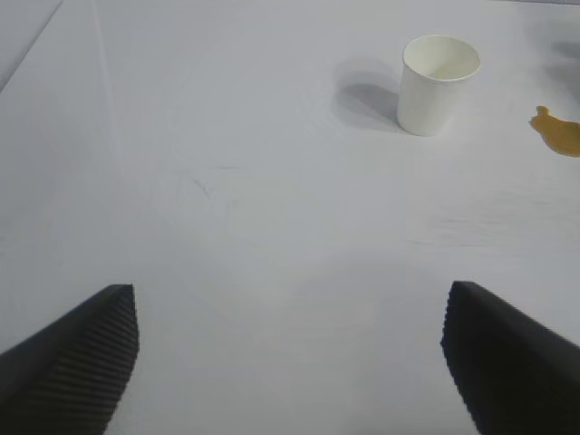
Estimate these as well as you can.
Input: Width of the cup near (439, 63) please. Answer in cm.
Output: 6.3cm
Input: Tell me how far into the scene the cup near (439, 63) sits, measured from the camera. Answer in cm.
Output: 50.0cm
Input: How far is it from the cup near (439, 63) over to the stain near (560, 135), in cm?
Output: 15.5cm
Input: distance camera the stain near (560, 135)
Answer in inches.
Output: 20.2in
